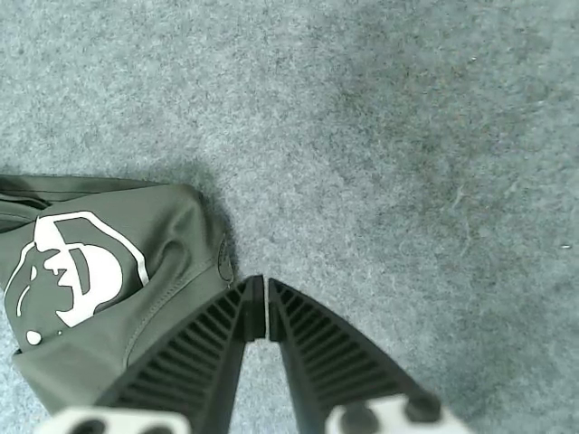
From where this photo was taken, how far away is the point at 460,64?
Estimated at 254 millimeters.
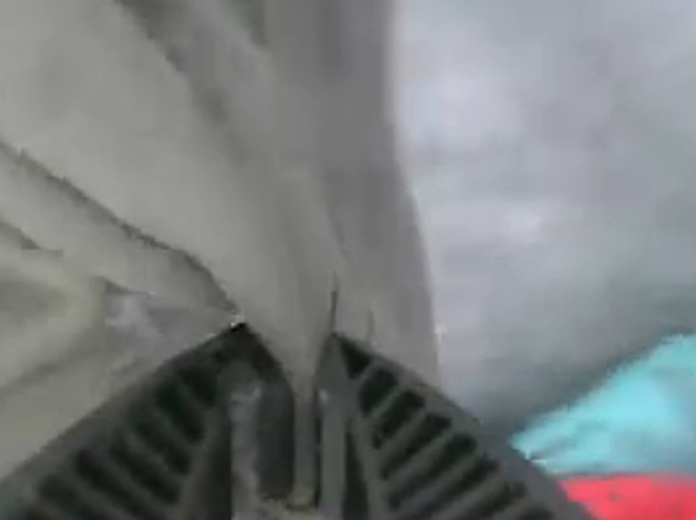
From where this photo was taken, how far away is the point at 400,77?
Estimated at 226 millimeters.
